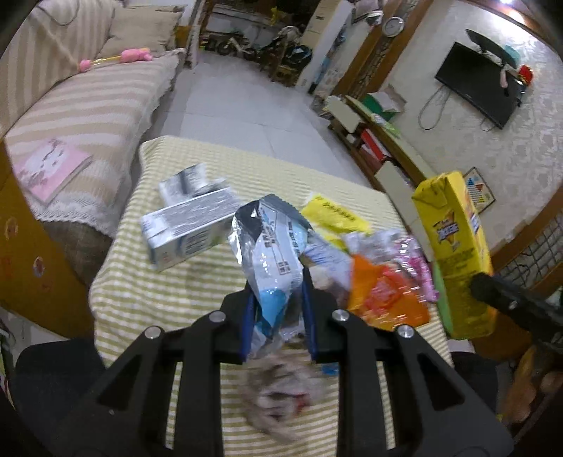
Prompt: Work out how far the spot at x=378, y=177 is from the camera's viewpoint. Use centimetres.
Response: About 149.1 cm.

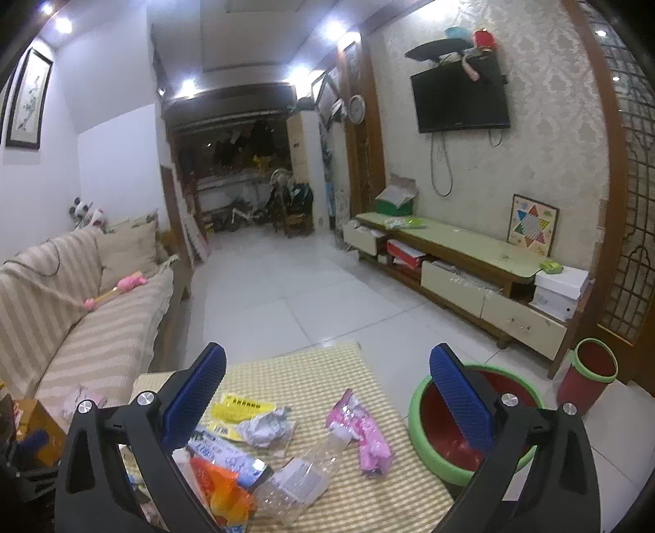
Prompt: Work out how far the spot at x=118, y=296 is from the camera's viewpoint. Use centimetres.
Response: About 108.2 cm.

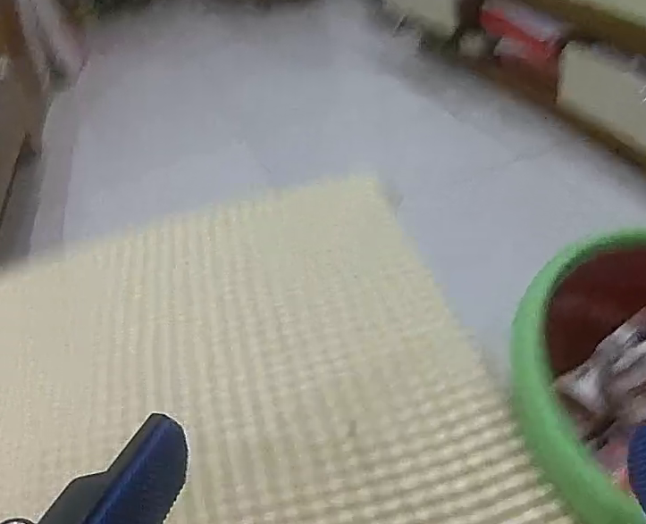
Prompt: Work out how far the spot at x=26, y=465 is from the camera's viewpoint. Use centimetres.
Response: About 29.2 cm.

